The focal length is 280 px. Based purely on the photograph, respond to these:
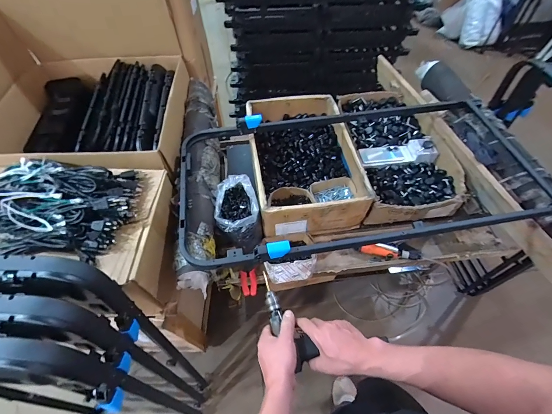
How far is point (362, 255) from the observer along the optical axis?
37.66 inches

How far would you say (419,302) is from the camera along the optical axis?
4.768 ft

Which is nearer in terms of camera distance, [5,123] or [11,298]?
[11,298]

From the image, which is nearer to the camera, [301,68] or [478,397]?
[478,397]

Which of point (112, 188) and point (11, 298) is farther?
point (112, 188)

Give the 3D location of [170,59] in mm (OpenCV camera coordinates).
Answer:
(-412, -573, 1086)

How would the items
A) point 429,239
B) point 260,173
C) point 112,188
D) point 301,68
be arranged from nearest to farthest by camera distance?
point 112,188
point 260,173
point 429,239
point 301,68

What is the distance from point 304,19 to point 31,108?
137.4cm

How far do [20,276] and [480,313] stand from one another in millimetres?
1992

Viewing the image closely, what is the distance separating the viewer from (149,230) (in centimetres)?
70.6

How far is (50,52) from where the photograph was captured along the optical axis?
1.07 m

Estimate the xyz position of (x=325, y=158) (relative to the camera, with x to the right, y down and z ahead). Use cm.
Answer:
(19.2, -18.7, 108.3)

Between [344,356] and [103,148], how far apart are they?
0.85 metres

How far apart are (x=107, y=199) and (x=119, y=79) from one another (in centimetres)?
56.4

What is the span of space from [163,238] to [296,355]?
1.539ft

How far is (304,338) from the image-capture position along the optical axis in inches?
23.21

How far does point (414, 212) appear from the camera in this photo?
0.89m

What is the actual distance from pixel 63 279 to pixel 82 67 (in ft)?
3.33

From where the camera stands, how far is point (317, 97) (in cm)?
112.3

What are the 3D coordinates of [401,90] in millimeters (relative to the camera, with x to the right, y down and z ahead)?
(552, -510, 1223)

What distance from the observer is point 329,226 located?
0.93m

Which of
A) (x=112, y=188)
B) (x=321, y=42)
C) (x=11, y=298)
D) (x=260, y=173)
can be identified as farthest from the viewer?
(x=321, y=42)

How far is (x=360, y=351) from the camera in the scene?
0.51 meters
